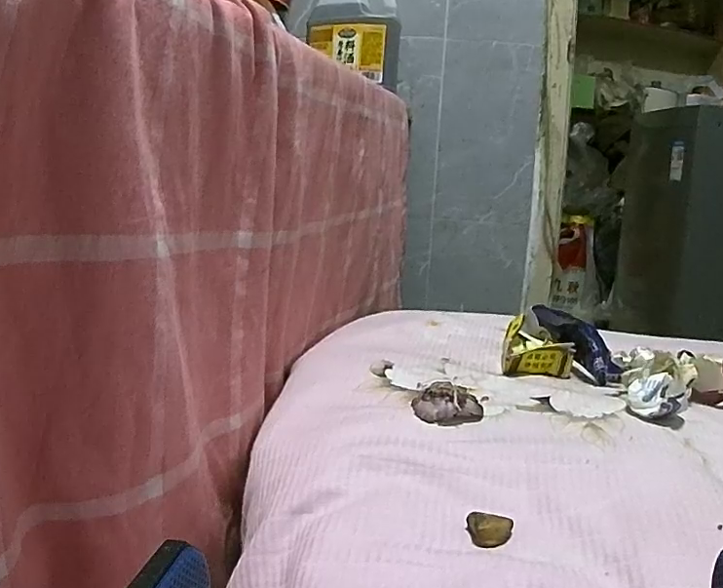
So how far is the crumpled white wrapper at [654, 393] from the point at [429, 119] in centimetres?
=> 68.1cm
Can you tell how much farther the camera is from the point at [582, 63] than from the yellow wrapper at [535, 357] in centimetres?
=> 156.4cm
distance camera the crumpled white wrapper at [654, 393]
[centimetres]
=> 34.8cm
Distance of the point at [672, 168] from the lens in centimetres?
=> 128.3cm
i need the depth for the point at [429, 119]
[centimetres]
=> 93.0cm
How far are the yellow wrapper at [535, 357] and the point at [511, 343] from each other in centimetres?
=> 2.5cm
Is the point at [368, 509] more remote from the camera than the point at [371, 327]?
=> No
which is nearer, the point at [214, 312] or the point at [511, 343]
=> The point at [214, 312]
